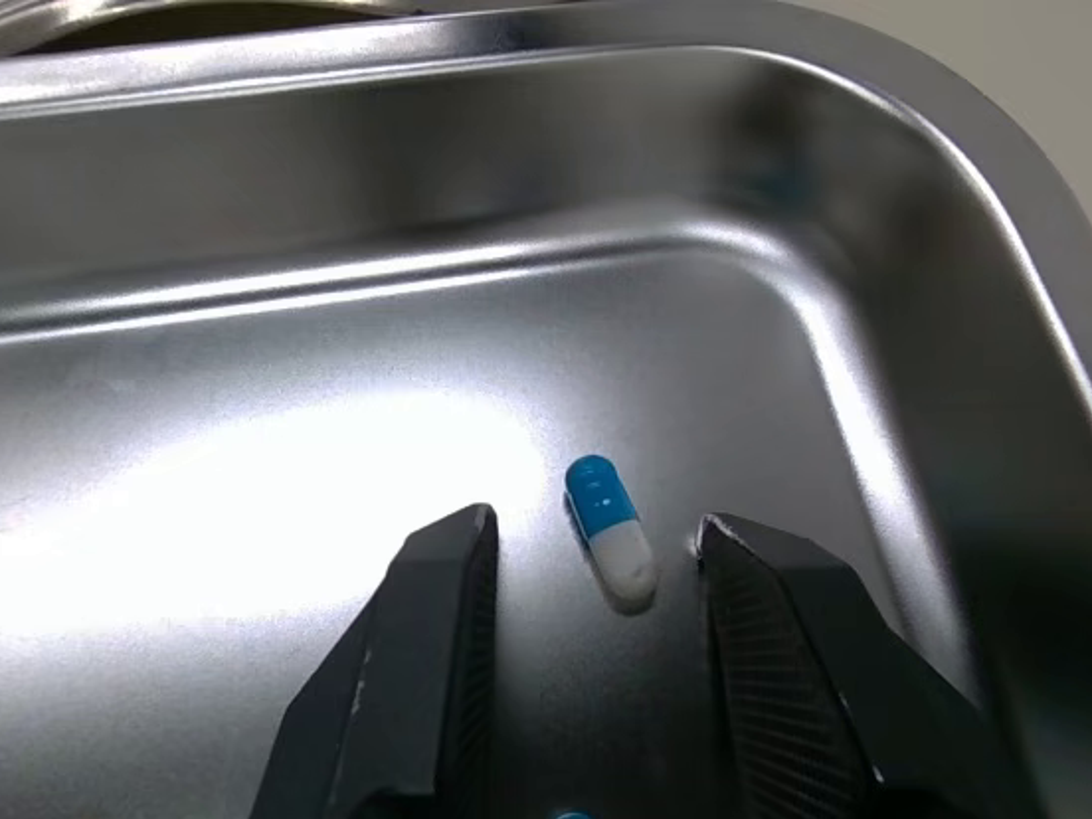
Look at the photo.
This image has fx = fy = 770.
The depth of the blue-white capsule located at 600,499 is 0.10m.
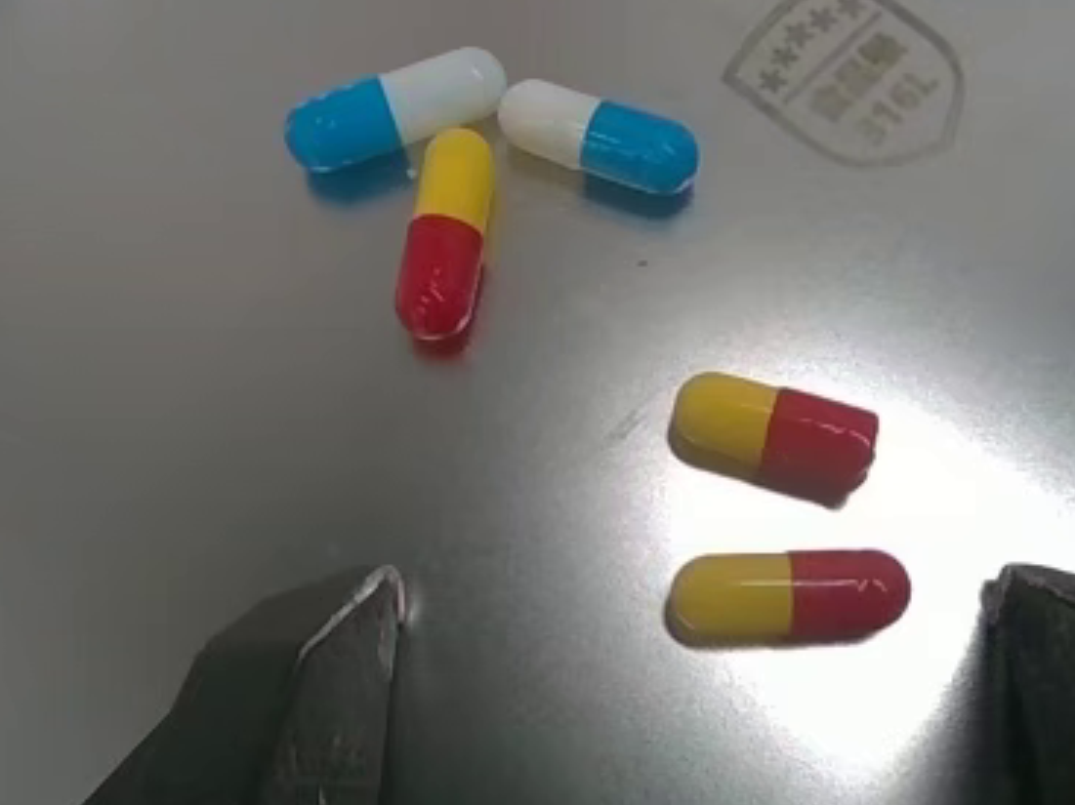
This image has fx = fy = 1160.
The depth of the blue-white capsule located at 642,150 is 0.11m.
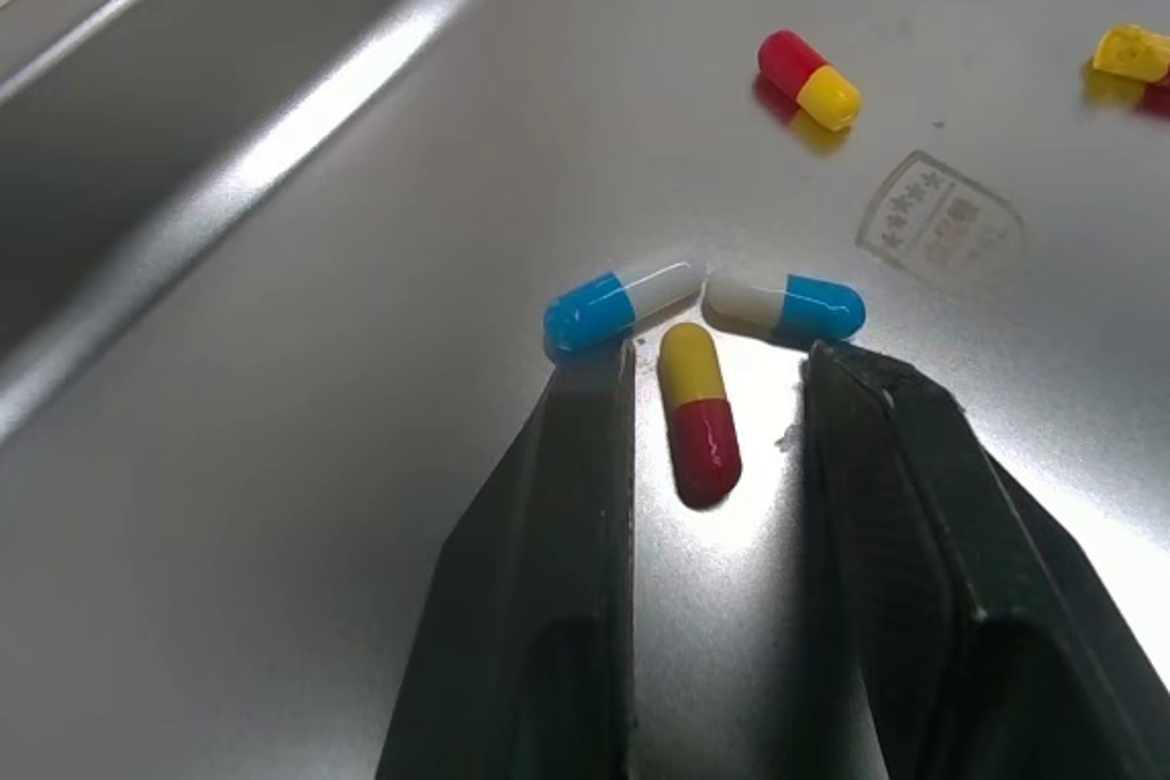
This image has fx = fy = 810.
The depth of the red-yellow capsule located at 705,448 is 0.10m.
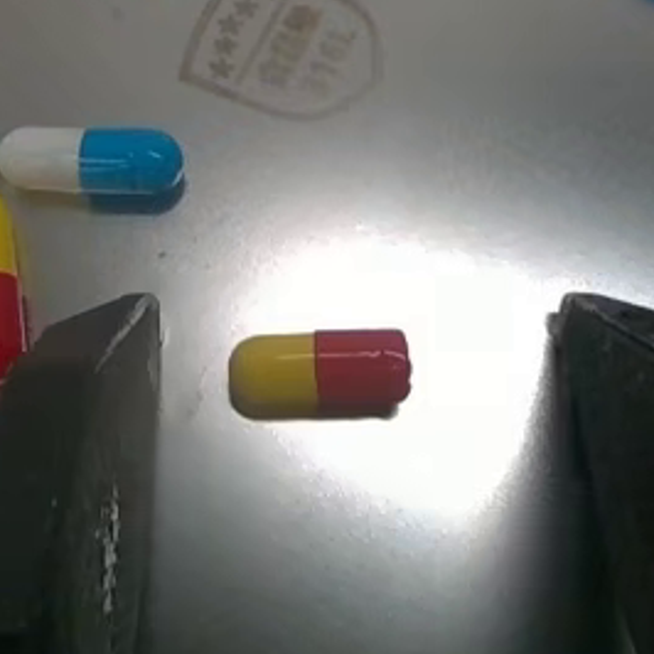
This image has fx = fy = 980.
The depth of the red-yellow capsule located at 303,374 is 0.10m.
